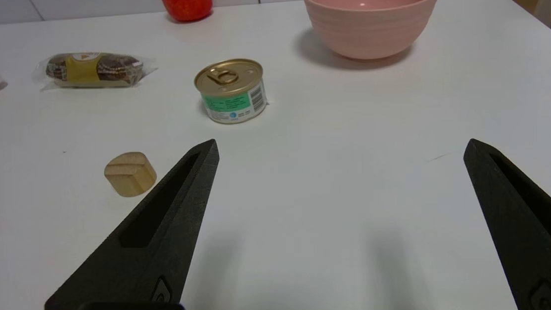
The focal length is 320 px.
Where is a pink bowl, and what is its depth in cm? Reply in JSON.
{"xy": [370, 18], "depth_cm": 31.7}
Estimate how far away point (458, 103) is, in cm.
31.4
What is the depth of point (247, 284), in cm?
19.6
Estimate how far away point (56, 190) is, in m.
0.268
